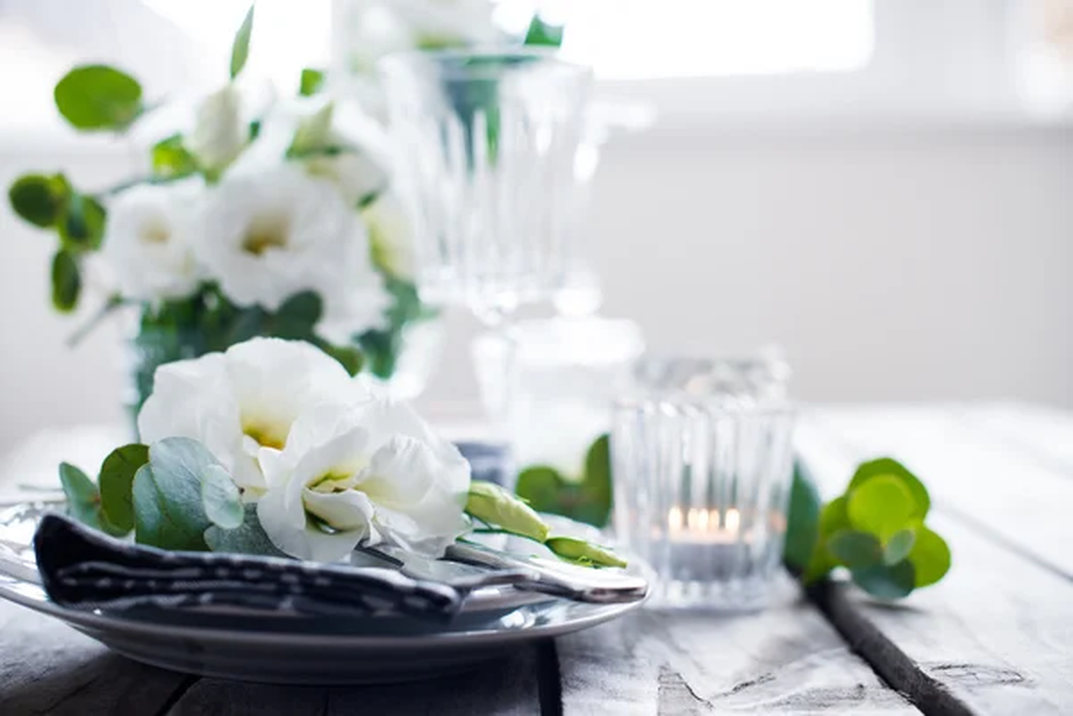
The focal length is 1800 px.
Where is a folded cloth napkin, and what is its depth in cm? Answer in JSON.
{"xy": [220, 579], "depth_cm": 54.6}
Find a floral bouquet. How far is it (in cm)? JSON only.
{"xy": [295, 468], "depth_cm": 57.7}
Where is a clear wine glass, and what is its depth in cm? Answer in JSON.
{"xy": [489, 179], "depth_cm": 90.9}
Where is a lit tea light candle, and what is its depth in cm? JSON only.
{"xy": [703, 525], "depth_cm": 72.6}
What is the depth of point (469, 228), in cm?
91.7
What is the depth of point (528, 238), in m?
0.943
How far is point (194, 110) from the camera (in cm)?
82.7
